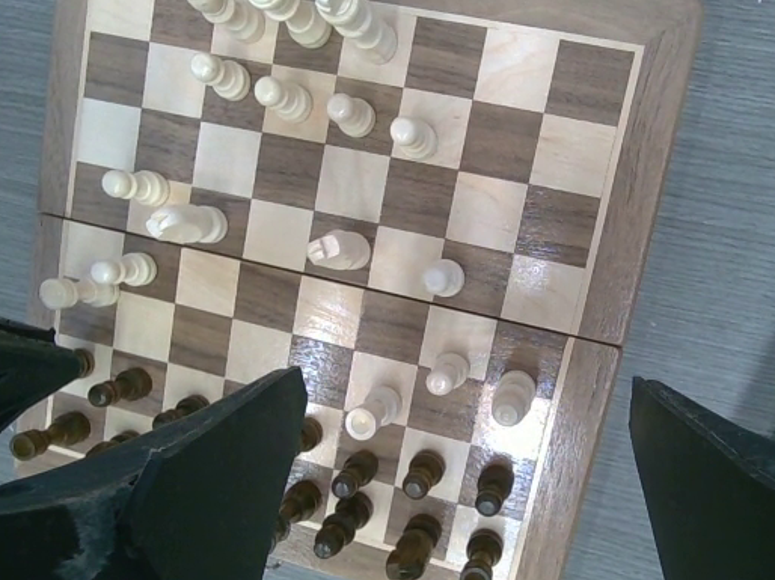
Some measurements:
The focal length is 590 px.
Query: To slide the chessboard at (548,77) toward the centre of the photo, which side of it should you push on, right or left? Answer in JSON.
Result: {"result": "right"}
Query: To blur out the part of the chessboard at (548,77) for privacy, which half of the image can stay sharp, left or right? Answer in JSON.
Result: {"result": "left"}
